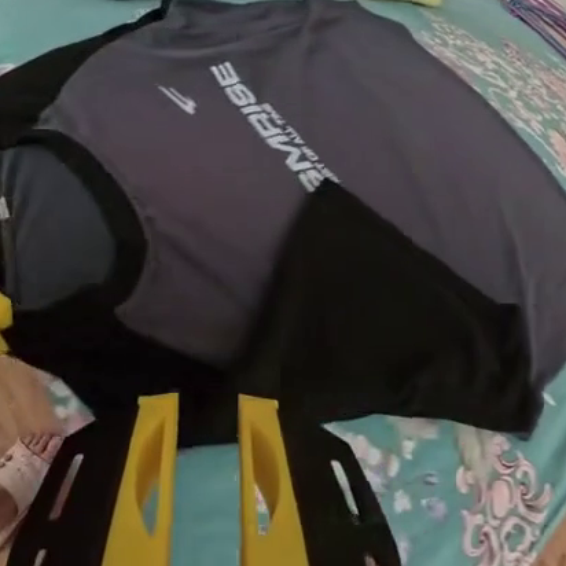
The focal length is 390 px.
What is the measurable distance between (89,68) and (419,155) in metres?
0.418

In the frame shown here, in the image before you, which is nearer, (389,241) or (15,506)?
(389,241)

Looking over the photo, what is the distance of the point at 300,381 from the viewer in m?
0.294

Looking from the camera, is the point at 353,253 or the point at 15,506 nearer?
the point at 353,253

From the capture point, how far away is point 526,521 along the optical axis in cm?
31.2

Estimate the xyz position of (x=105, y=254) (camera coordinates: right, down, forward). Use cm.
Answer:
(-14.2, -2.9, 29.9)

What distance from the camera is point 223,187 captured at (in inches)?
15.00

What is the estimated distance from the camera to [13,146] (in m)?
0.342

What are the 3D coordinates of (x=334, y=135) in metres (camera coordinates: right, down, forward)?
(0.067, -0.182, 0.479)

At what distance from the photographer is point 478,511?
0.978 ft

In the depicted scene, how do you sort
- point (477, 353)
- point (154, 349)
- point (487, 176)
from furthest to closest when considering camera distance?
point (487, 176), point (477, 353), point (154, 349)

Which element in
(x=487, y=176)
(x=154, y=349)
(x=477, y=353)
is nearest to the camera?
(x=154, y=349)

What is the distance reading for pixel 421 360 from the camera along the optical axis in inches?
13.56

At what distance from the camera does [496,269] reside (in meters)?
0.454

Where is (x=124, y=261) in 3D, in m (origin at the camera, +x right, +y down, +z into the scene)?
(-0.123, -0.021, 0.294)

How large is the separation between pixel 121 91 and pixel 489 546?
0.609 meters

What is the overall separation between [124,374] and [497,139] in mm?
640

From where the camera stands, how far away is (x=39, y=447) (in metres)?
0.708

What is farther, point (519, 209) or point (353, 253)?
point (519, 209)

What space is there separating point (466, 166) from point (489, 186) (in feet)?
0.138

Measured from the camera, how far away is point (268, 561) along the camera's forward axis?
0.060 metres

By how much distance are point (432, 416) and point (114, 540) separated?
327 millimetres

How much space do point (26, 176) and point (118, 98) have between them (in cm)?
14.8
